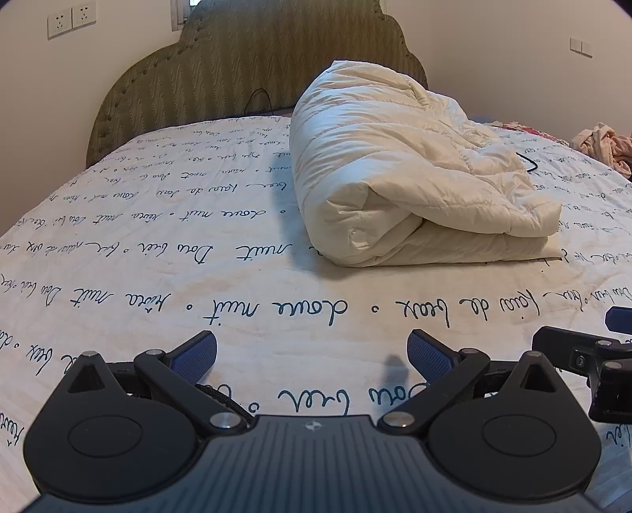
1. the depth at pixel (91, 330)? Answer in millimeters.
I'd estimate 168 mm.
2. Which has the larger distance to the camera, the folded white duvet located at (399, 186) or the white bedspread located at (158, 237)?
My answer is the white bedspread.
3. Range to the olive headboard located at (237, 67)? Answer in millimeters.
The camera is 904 mm from the olive headboard located at (237, 67).
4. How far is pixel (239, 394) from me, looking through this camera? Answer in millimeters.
That's 143 mm.
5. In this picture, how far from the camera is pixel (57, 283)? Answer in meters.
0.204 m or so.
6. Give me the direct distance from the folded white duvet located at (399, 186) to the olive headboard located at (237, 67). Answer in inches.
Roughly 41.0 in.
